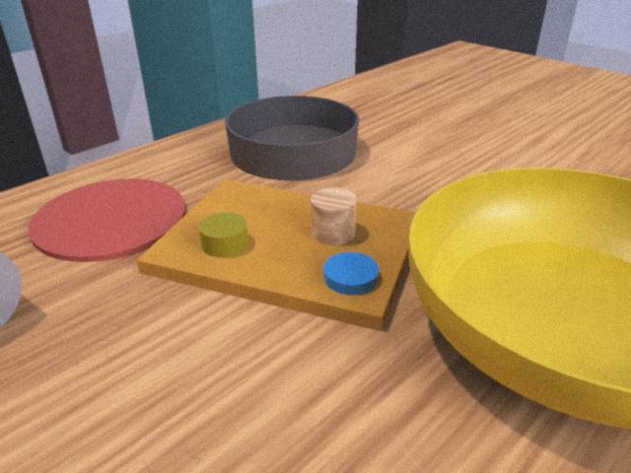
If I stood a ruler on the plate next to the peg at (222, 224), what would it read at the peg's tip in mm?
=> 14
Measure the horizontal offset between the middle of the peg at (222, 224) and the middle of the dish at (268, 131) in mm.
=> 156
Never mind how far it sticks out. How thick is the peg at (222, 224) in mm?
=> 28
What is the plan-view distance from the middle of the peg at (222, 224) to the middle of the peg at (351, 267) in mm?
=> 80
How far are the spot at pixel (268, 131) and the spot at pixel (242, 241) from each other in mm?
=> 195
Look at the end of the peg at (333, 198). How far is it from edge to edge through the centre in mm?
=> 27
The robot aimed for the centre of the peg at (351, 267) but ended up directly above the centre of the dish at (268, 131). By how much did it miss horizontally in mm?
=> 189
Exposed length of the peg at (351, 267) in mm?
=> 7
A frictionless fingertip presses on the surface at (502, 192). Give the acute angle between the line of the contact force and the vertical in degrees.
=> 75
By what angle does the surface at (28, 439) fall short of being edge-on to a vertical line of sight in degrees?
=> 90
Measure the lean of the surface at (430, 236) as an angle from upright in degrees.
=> 29
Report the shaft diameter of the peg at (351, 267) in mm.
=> 30
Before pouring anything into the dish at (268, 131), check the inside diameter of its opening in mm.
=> 104
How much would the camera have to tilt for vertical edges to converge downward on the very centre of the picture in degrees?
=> 56
